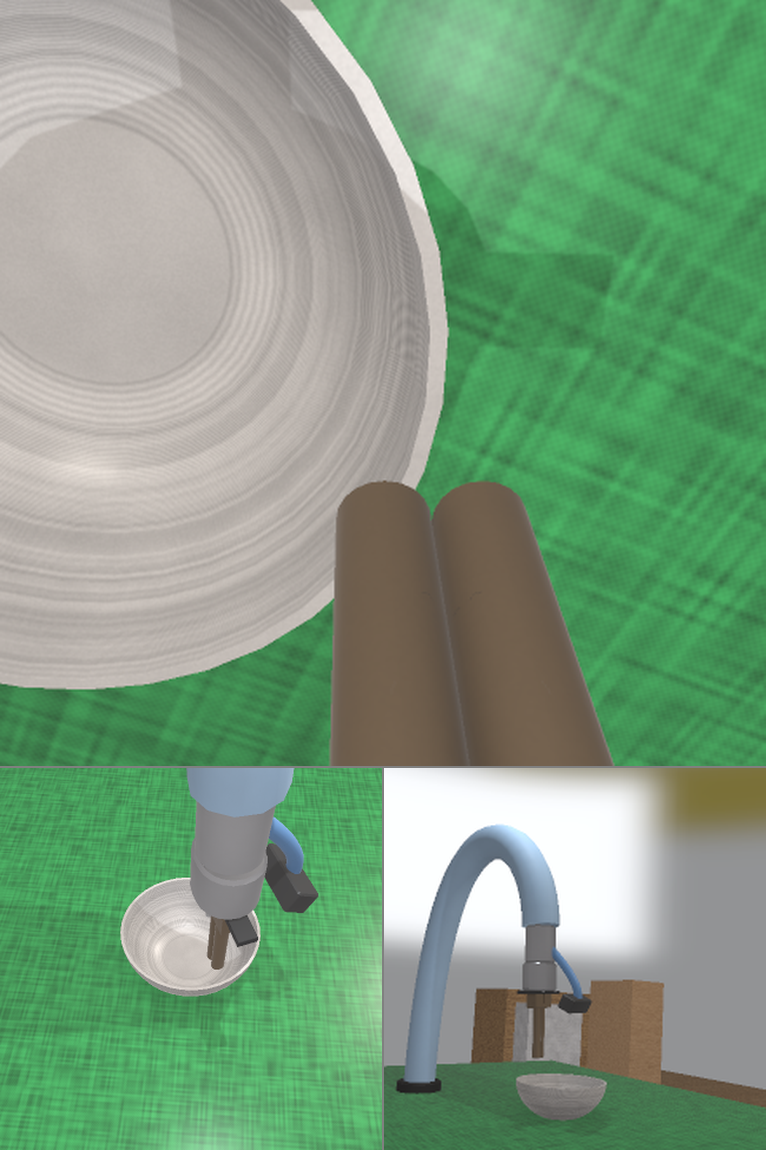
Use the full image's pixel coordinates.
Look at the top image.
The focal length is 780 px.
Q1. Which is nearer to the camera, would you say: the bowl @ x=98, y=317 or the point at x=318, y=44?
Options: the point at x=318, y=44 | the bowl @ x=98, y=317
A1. the point at x=318, y=44

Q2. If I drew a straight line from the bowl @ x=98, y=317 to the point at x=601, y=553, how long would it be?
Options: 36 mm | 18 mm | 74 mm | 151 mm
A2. 151 mm

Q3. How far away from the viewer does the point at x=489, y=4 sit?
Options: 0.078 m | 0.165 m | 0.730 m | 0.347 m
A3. 0.165 m

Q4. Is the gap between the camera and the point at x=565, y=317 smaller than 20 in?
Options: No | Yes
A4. Yes

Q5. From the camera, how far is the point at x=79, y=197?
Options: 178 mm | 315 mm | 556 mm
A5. 178 mm

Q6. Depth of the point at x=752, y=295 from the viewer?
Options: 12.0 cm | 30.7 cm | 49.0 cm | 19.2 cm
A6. 19.2 cm

